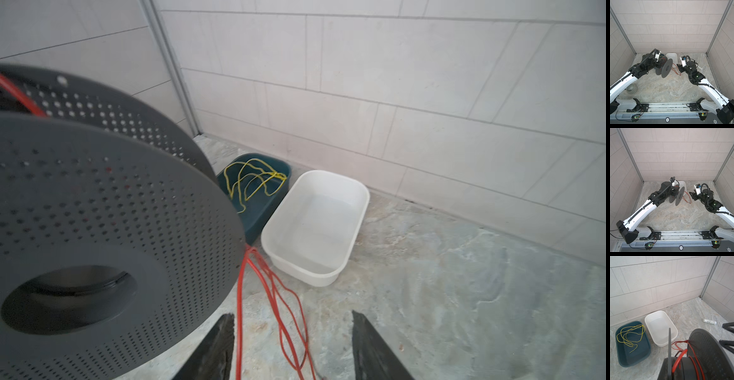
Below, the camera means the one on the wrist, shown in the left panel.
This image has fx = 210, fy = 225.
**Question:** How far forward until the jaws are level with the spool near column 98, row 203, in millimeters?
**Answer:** 26 mm

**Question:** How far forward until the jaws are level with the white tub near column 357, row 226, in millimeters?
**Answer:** 273 mm

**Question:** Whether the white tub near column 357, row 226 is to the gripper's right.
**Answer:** yes

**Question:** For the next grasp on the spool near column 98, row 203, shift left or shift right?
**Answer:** left

